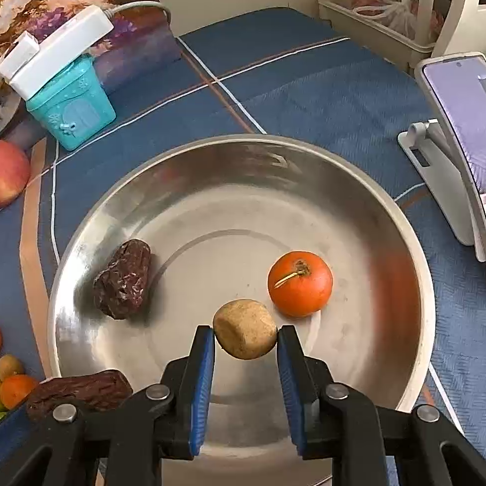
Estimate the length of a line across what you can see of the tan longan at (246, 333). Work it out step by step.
True span ≈ 2.5 cm
Opposite edges: (234, 300), (256, 358)
Apparent span = √((256 - 234)² + (358 - 300)²) = 62 px
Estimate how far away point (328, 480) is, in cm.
11.0
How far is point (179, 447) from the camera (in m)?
0.063
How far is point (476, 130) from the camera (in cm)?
13.5
